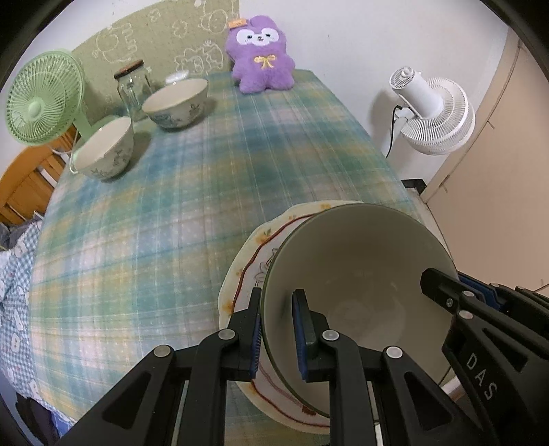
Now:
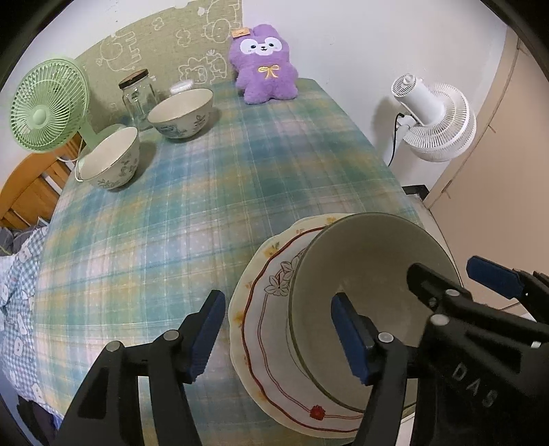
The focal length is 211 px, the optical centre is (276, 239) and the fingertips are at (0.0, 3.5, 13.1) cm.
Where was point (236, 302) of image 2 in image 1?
[226, 291]
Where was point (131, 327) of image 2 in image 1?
[123, 318]
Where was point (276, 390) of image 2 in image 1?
[267, 383]
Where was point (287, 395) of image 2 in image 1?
[278, 389]
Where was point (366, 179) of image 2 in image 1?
[362, 168]
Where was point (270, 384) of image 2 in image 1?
[261, 377]
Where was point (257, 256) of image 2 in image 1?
[248, 243]
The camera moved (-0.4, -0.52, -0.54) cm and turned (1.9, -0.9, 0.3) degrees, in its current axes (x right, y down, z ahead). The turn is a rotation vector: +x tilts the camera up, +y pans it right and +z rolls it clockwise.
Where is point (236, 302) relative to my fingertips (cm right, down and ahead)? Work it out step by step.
Match in image 1: (226, 291)
Lens distortion: small
With the camera's turn undone = (226, 291) rotated by (-1.9, 0.9, -0.3) degrees = (229, 299)
Disparity in x = 229 - 236 = -7 px, too small to triangulate
Depth by eye ≈ 16.5 cm
Right of the camera ≈ -3.3 cm
Down from the camera ≈ 5.2 cm
From the fingertips = (right, down, depth) - fingertips = (-3.3, 5.2, 16.5) - (0.0, 3.5, 13.1) = (-3.3, 1.7, 3.4) cm
Is that point where the fingertips would close? no
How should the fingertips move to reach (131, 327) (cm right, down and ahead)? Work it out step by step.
Match in image 1: (123, 318)
Lens distortion: too large to triangulate
Depth by eye ≈ 18.9 cm
Right of the camera ≈ -17.0 cm
Down from the camera ≈ 10.4 cm
From the fingertips = (right, down, depth) - fingertips = (-17.0, 10.4, 18.9) - (0.0, 3.5, 13.1) = (-17.0, 6.9, 5.8) cm
Is that point where the fingertips would close? no
